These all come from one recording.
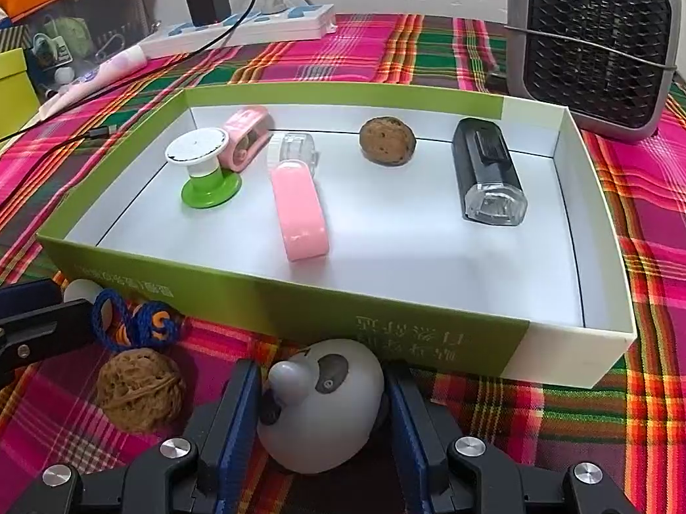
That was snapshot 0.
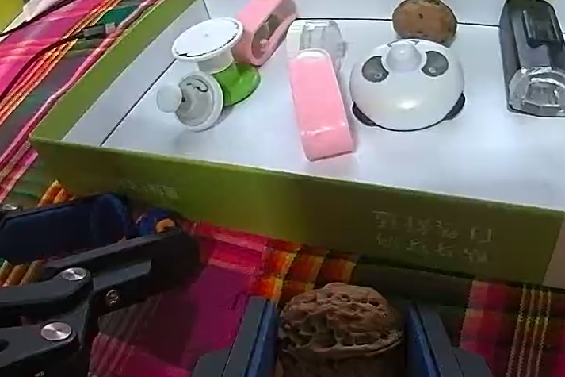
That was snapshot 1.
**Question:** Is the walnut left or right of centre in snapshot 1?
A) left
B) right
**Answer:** B

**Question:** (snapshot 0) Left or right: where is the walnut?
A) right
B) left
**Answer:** B

